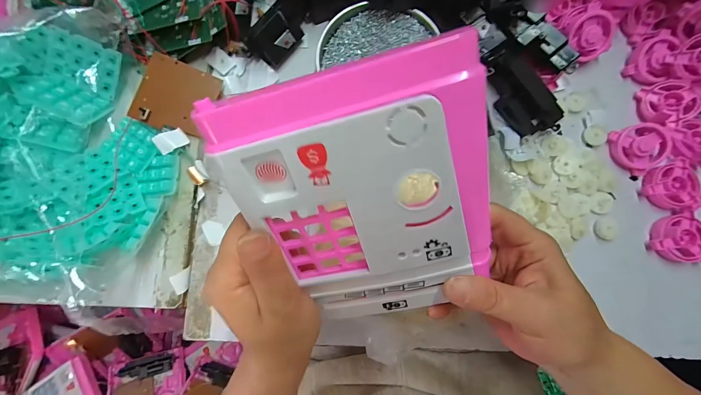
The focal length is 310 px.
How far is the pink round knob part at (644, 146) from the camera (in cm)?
32.6
